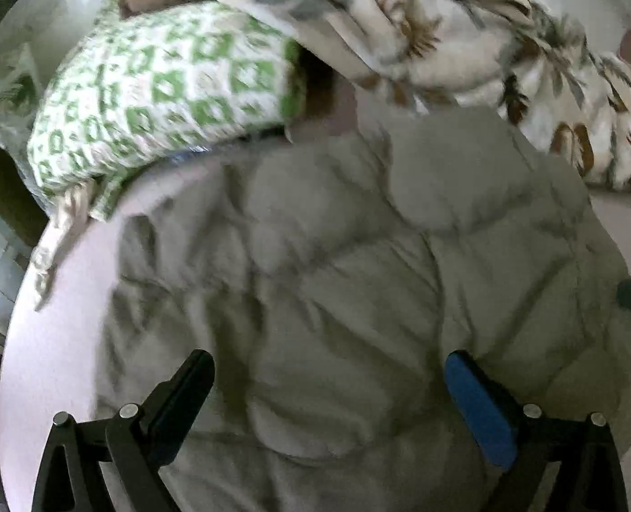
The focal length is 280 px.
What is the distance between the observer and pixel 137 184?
1.207ft

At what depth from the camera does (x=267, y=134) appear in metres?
0.412

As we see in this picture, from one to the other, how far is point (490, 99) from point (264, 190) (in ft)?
1.123

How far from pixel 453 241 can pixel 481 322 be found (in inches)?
1.95

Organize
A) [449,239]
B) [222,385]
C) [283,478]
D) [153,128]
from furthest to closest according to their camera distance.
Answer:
[153,128]
[449,239]
[222,385]
[283,478]

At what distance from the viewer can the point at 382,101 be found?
299 mm

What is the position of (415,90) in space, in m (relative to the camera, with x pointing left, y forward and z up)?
(-0.120, 0.282, 0.206)

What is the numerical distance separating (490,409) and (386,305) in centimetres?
7.1

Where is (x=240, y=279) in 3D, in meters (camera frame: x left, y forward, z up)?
(0.044, 0.158, -0.014)

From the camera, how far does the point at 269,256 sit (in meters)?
0.157

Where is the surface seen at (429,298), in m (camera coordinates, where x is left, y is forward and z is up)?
(-0.056, 0.127, -0.020)

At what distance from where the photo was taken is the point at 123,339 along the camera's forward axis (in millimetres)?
150

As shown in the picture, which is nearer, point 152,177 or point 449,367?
point 449,367

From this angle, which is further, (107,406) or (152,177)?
(152,177)

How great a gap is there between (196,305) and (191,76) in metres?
0.235

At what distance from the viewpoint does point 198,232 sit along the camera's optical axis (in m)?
0.172

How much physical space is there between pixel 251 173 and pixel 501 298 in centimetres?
17.2

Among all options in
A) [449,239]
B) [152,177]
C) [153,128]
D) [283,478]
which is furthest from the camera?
[152,177]

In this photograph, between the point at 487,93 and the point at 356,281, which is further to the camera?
the point at 487,93

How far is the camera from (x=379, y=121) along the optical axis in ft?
1.125

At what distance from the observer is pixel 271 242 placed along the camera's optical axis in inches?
6.25

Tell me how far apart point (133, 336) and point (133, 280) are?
0.165ft

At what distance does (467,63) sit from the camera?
0.267 meters
